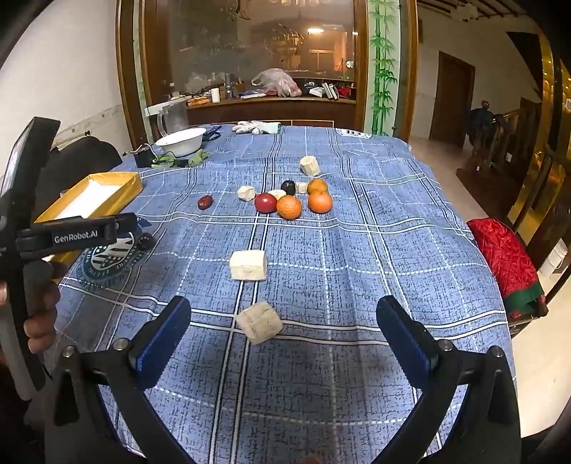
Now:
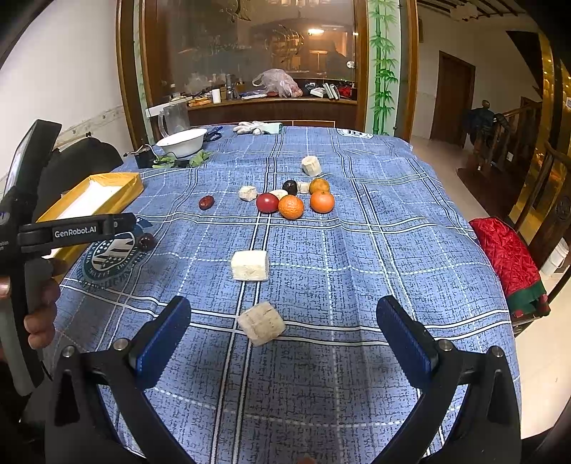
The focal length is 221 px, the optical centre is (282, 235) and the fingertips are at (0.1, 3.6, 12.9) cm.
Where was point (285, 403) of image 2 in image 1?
[283, 401]
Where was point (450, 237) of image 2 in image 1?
[447, 238]
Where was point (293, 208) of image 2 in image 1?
[291, 208]
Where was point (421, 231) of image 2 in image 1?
[418, 232]
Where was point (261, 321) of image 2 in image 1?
[259, 320]
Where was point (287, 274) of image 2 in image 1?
[284, 273]
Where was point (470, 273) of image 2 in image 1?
[466, 274]
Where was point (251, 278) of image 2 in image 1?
[250, 278]
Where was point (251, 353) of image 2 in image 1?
[249, 352]
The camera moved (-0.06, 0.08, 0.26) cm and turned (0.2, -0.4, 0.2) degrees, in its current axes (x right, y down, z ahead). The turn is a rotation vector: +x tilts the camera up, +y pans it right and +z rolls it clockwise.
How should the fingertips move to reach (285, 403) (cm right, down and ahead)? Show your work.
Match in image 1: (283, 401)
Lens distortion: too large to triangulate
Depth by eye ≈ 12.6 cm
Right of the camera ≈ 0.2 cm
Down from the camera ≈ 12.2 cm
Offset = (right, down, depth) − fingertips = (0.2, 12.2, 12.6) − (0.1, 3.6, 12.9) = (0.1, 8.6, -0.3) cm
Would closing now pinch that exact spot? no
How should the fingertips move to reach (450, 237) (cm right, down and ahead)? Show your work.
Match in image 1: (447, 238)
Lens distortion: too large to triangulate
Depth by eye ≈ 22.8 cm
Right of the camera ≈ 22.1 cm
Down from the camera ≈ 0.2 cm
Offset = (right, down, depth) − fingertips = (22.1, 0.2, 22.8) − (0.1, 3.6, 12.9) = (22.0, -3.4, 9.9) cm
Would closing now pinch that exact spot? no
